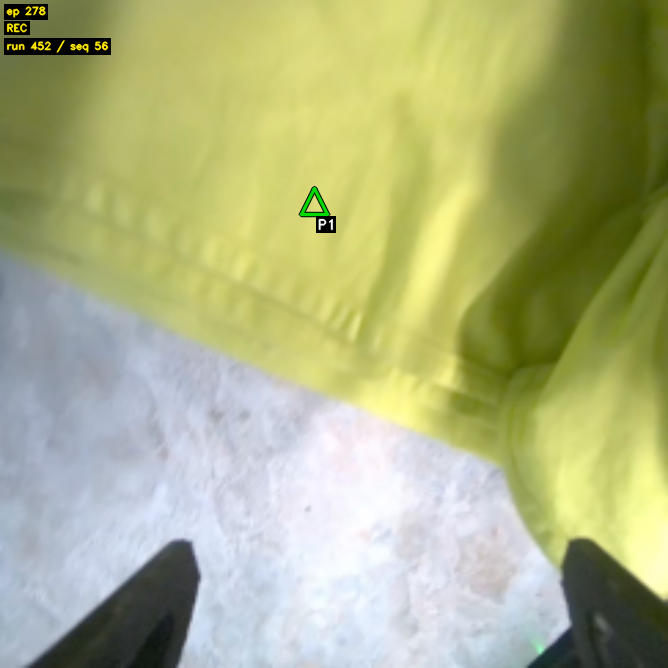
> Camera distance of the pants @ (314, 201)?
5.4 in
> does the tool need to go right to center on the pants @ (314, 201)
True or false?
False
